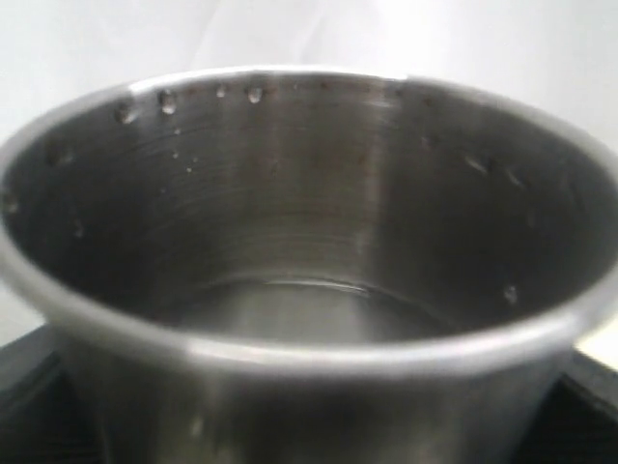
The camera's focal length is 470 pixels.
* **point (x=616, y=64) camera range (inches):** 10.4
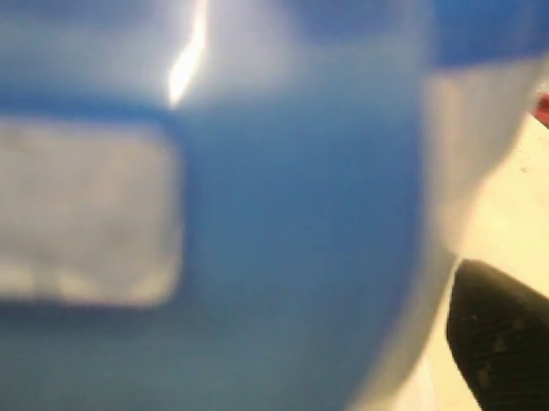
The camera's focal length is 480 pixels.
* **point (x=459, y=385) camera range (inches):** 7.7
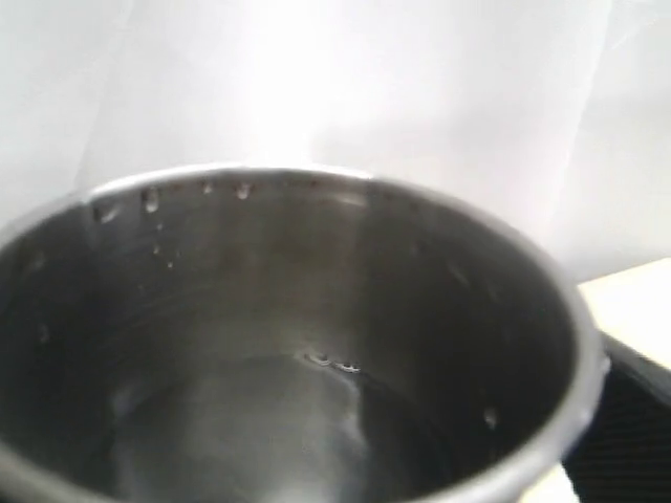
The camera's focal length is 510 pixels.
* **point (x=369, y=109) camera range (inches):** 8.9
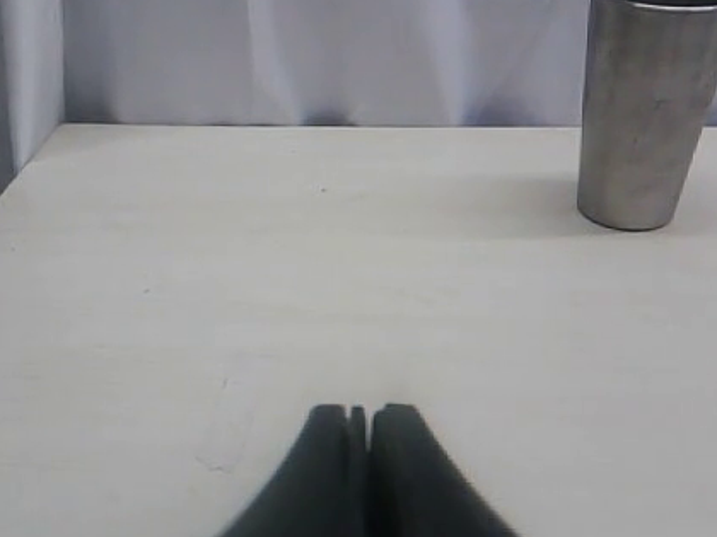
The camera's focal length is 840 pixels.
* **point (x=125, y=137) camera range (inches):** 26.0
